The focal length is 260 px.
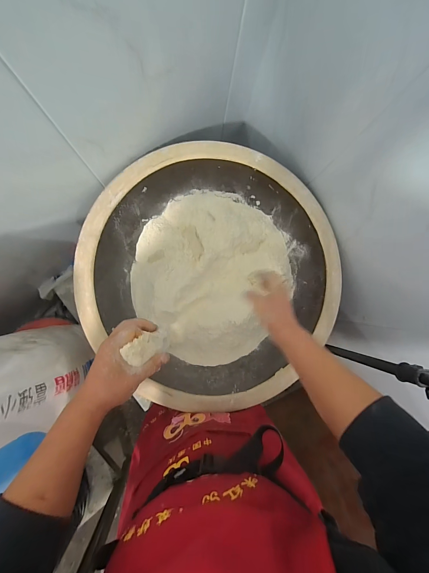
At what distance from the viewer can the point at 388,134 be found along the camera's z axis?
42.4 cm

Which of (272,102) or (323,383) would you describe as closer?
(323,383)

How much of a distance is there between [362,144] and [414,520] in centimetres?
53.3

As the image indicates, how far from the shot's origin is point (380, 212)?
500 millimetres

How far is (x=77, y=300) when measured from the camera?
572mm

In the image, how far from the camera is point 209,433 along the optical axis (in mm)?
453

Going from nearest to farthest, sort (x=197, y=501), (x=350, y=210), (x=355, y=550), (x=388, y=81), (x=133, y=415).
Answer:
(x=355, y=550), (x=197, y=501), (x=388, y=81), (x=350, y=210), (x=133, y=415)

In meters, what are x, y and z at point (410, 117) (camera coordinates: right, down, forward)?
(0.286, -0.245, 0.383)

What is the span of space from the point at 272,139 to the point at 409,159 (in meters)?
0.42

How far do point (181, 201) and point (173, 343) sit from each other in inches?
15.48

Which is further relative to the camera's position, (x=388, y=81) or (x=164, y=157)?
(x=164, y=157)

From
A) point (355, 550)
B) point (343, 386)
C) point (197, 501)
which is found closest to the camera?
point (355, 550)

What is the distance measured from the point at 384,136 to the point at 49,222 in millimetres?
682

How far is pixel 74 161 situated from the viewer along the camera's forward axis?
1.658 feet

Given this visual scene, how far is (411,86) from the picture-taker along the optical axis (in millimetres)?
362

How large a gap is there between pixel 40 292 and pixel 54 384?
0.40 metres

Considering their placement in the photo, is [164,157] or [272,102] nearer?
[164,157]

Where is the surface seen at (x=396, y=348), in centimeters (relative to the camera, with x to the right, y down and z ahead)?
(43.2, 14.7, 62.3)

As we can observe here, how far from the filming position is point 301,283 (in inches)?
27.12

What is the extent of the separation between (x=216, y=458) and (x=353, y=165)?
1.868ft

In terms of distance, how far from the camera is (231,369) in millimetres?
667

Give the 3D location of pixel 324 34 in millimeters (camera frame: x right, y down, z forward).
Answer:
(190, -434, 452)

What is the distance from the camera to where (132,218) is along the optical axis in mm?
646
